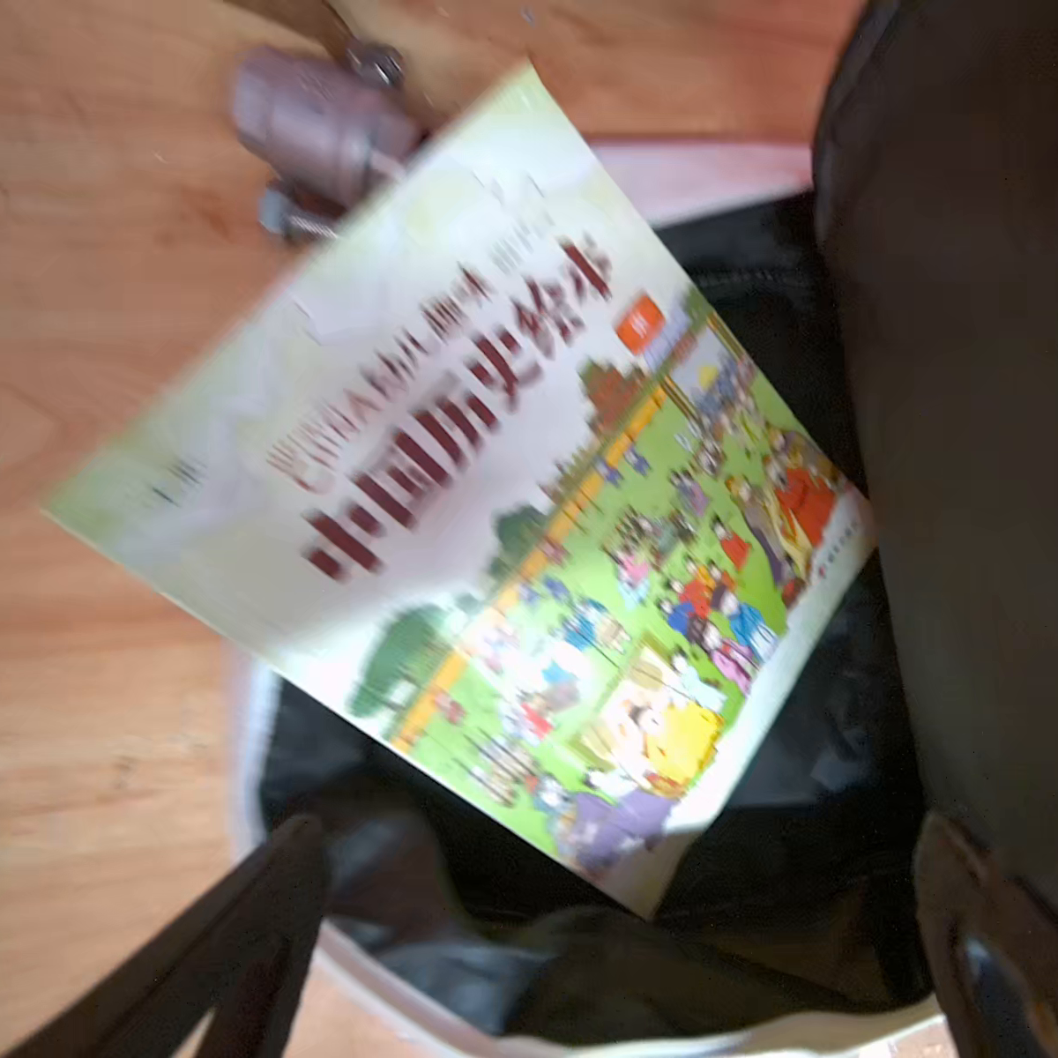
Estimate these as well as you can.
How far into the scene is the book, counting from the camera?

20.0 cm

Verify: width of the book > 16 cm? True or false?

true

